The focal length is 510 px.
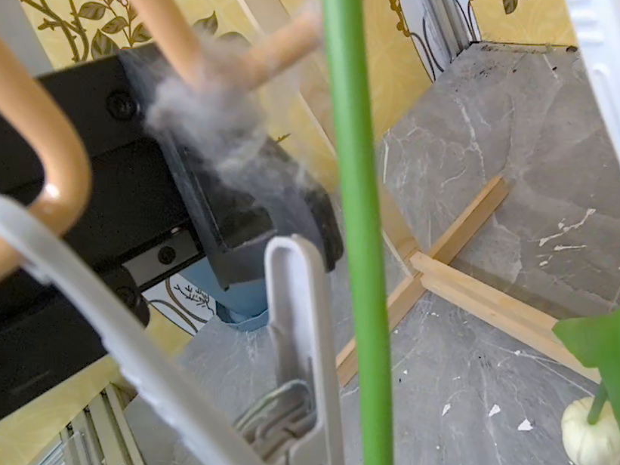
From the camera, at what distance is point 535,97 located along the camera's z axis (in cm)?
64.2

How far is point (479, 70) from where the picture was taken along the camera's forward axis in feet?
2.46

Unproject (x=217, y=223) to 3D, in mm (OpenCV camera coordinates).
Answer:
(-23, -1, 142)

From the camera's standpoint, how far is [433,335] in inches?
18.88

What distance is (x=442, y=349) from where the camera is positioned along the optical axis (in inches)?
18.17

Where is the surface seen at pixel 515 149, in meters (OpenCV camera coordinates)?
(0.247, -0.090, 0.597)

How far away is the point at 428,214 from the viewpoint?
605mm

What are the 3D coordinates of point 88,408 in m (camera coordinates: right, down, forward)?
(-0.306, 0.234, 0.739)

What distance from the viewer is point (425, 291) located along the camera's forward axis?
20.58 inches

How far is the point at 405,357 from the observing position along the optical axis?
0.48 m

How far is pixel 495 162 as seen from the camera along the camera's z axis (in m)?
0.60

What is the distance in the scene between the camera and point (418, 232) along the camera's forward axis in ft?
1.94
